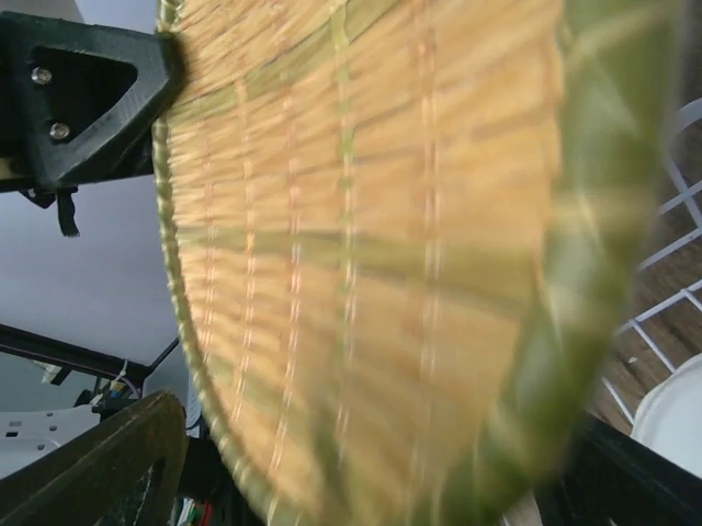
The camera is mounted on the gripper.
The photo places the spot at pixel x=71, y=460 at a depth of 6 cm.
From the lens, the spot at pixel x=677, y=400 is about 18 cm away.
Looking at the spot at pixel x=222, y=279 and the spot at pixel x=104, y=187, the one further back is the spot at pixel x=104, y=187.
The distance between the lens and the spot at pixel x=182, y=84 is 15 cm.
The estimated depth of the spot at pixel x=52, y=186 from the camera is 18 cm.
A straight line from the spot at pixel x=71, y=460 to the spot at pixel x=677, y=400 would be 22 cm long.
